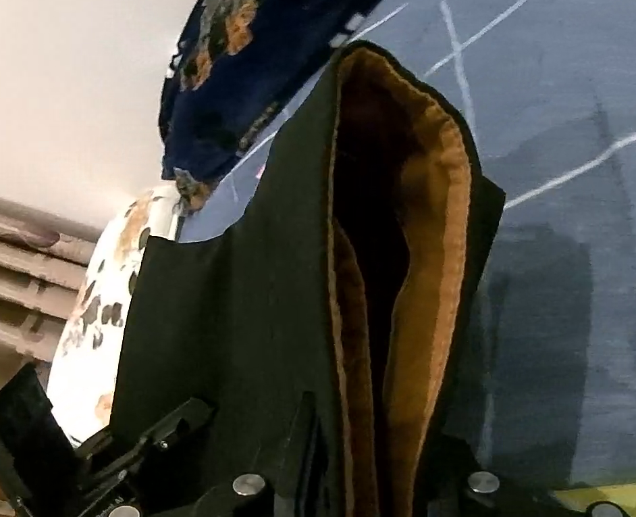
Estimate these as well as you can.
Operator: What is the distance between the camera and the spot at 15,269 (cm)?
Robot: 96.8
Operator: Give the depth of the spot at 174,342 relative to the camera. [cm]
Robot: 26.4
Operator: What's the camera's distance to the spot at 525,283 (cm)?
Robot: 14.5
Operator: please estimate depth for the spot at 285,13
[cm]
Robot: 37.3
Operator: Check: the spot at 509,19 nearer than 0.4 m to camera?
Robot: Yes.
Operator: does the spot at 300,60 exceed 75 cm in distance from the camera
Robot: No.
